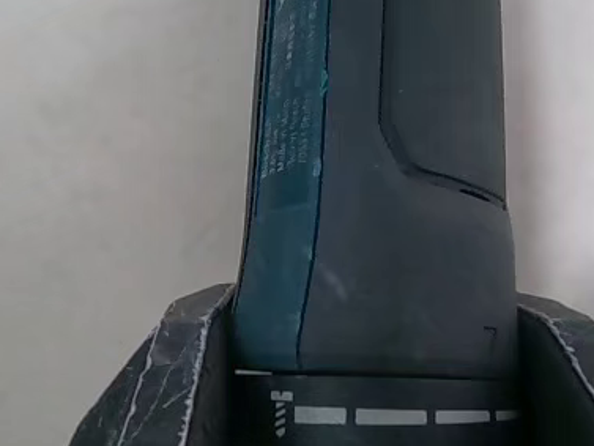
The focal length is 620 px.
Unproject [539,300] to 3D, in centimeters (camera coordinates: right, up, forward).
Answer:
(3.4, -1.1, 8.5)

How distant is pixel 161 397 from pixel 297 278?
20mm

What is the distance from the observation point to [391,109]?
0.078 m

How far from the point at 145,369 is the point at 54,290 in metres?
0.057

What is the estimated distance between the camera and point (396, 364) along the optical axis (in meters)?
0.070

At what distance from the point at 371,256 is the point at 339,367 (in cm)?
1.3

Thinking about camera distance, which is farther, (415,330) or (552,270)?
(552,270)

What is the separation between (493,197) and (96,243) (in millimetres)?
74

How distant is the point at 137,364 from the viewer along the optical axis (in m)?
0.070

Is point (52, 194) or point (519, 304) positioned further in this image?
point (52, 194)

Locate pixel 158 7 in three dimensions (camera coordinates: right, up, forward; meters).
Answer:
(-0.028, 0.044, 0.129)

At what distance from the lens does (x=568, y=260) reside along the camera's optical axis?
0.342ft

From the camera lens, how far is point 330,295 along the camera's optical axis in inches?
2.82

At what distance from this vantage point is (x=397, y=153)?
76 millimetres

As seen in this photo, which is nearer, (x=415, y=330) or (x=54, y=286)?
(x=415, y=330)

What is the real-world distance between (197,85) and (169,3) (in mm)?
20

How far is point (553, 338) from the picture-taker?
0.073 meters

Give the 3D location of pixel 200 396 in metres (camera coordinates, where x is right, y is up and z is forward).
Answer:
(-0.010, -0.018, 0.066)

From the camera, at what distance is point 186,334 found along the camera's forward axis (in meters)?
0.074

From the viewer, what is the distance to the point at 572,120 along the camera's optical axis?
0.110m

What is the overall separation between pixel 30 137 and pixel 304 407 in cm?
8.7
